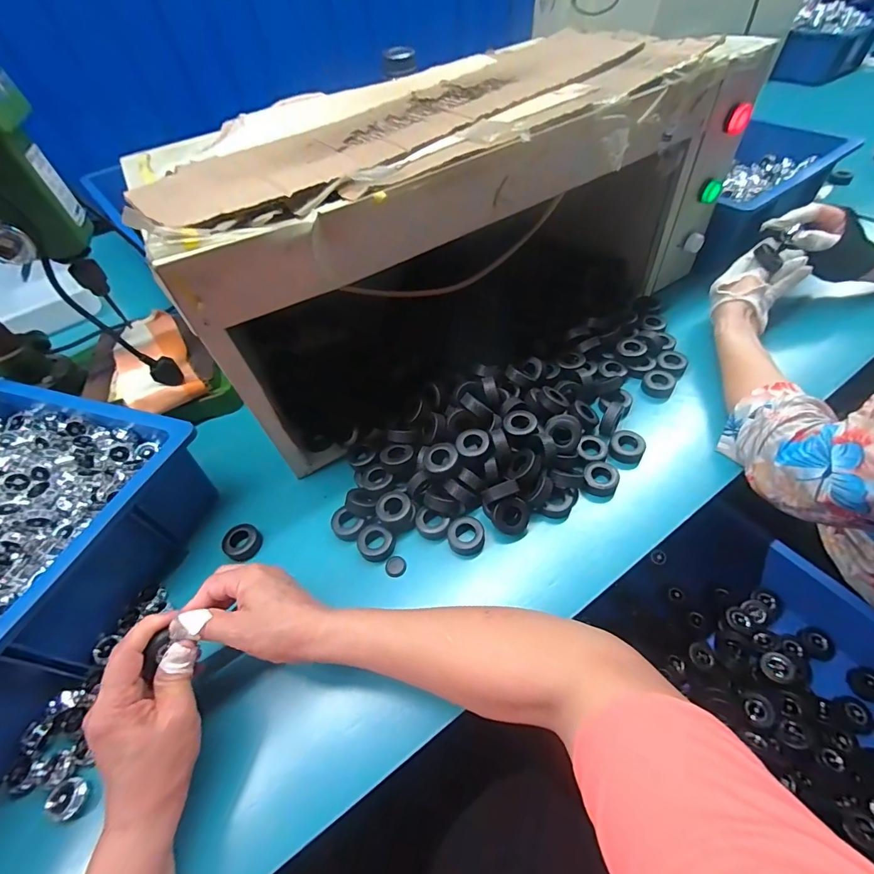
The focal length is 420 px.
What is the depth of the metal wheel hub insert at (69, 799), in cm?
32.6
